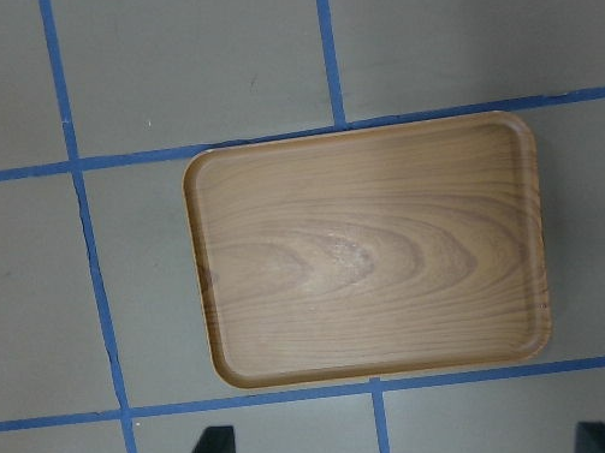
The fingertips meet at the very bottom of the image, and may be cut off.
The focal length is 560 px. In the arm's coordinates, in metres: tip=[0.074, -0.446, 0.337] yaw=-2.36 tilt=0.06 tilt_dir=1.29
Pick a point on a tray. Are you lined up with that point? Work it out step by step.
Tray: at (372, 251)
Where the gripper would land: (391, 251)
Gap right in the picture ≈ -0.018 m
Gap up in the picture ≈ -0.001 m
Picture right, in the arm's axes = (cos(yaw), sin(yaw)) = (cos(-2.36), sin(-2.36)) = (-0.710, -0.704)
Picture up, in the arm's axes = (-sin(yaw), cos(yaw)) = (0.704, -0.710)
Move = gap right · picture right + gap up · picture up = -0.018 · (-0.710, -0.704) + (-0.001) · (0.704, -0.710) = (0.012, 0.013) m
New position = tip + move = (0.074, -0.446) + (0.012, 0.013) = (0.086, -0.433) m
Distance to move = √(0.012² + 0.013²) = 0.018 m
Lined up (within 0.02 m)? 0.018 < 0.02, so yes
